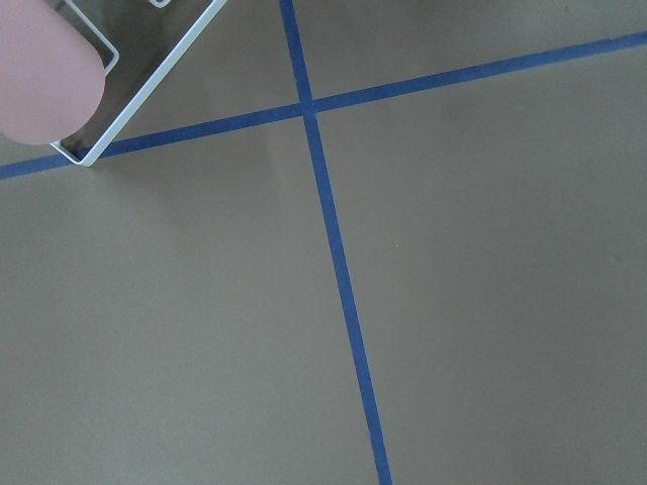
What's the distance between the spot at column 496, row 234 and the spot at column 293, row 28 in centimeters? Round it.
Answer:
22 centimetres
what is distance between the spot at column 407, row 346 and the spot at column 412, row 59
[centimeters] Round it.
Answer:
22 centimetres
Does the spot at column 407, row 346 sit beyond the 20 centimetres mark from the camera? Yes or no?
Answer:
Yes
